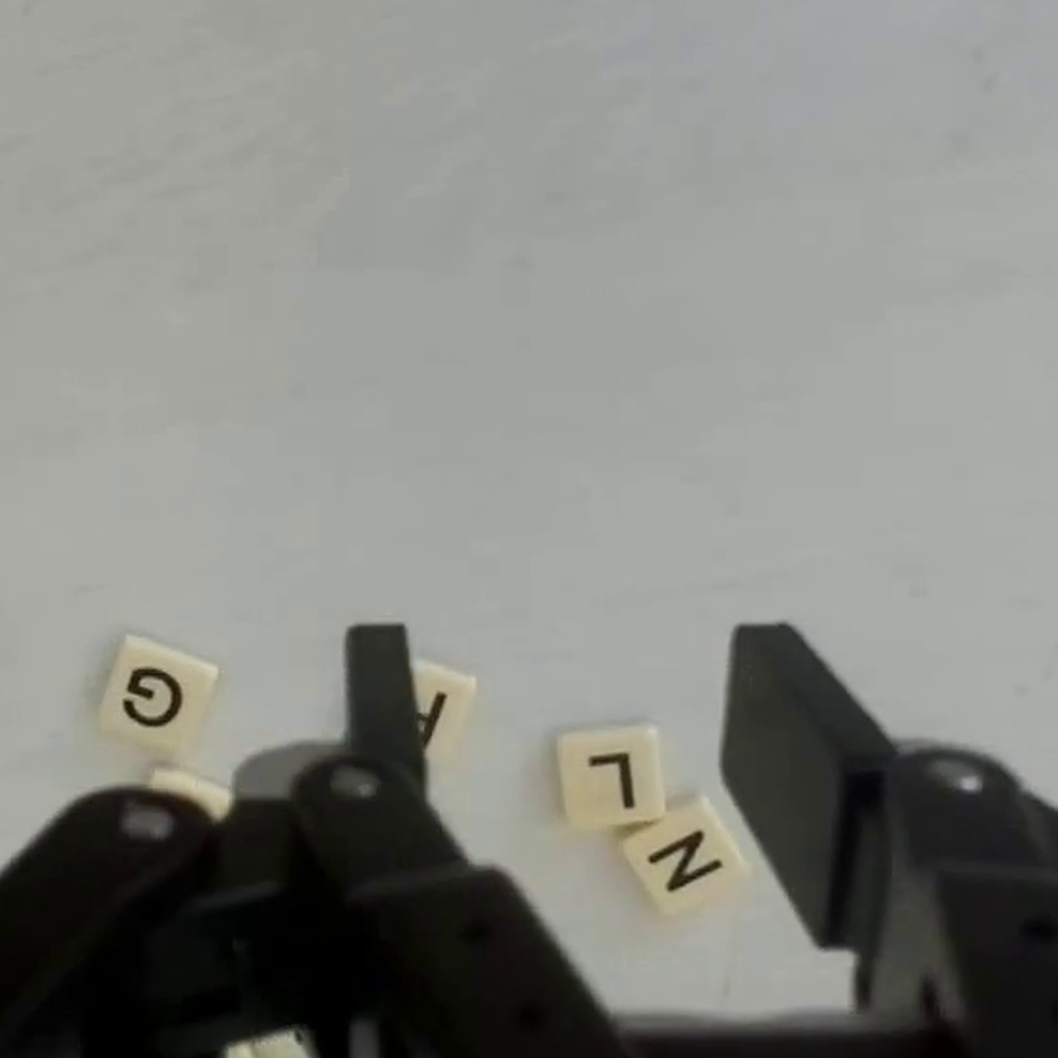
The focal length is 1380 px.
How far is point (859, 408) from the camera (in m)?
0.236
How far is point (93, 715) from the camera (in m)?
0.262
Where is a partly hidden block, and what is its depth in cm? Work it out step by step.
Position in the image: (683, 849)
Edge pixels: (662, 818), (709, 904)
Apparent span = √((709 - 662)² + (904 - 818)²) = 98 px
True span ≈ 1.9 cm
Depth = focal length · true span / apparent span = 1380 · 1.9 / 98 = 26.8 cm
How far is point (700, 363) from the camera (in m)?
0.235
